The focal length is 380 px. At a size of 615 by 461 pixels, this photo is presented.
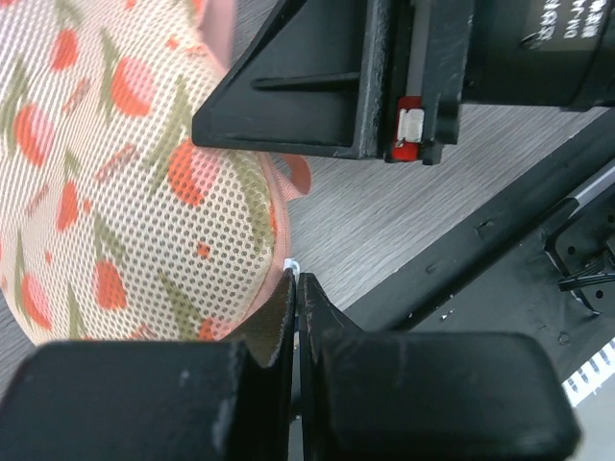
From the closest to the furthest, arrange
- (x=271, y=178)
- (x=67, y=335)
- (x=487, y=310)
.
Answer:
(x=271, y=178), (x=67, y=335), (x=487, y=310)

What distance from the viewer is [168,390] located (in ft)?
0.102

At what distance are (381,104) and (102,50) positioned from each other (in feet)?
0.510

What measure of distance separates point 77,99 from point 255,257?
127 mm

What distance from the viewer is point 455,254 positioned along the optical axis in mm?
281

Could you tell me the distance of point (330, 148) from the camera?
11.8 cm

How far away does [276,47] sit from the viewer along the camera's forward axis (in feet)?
0.432

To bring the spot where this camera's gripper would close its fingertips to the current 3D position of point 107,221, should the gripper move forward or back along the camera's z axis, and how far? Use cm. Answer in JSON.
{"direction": "forward", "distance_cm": 2.1}

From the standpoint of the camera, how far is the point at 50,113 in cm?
19.2

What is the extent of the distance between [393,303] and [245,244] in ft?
0.506

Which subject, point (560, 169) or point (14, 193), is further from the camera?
point (560, 169)

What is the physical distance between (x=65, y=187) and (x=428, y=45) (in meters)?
0.173

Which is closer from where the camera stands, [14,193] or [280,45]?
[280,45]

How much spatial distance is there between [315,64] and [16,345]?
244 mm

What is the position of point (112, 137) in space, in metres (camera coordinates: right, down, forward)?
(-0.090, -0.044, 0.173)

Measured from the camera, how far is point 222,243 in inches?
6.14

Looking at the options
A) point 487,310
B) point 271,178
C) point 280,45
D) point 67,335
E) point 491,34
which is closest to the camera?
point 491,34

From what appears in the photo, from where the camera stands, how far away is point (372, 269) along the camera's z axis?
0.855 feet

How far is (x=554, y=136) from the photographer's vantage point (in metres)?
0.279

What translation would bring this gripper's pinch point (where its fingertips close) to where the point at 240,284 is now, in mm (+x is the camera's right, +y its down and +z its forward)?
(-25, 4, 8)

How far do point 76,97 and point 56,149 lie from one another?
1.11 inches

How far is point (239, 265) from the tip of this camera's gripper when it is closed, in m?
0.026

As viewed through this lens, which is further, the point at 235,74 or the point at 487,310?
the point at 487,310

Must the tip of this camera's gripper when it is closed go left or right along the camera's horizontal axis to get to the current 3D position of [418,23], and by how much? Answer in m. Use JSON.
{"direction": "right", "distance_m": 0.035}

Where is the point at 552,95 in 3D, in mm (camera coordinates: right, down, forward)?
(74, -41, 113)

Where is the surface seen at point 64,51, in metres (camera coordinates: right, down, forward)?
(-0.128, -0.095, 0.195)

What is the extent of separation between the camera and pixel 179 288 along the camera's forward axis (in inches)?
6.46
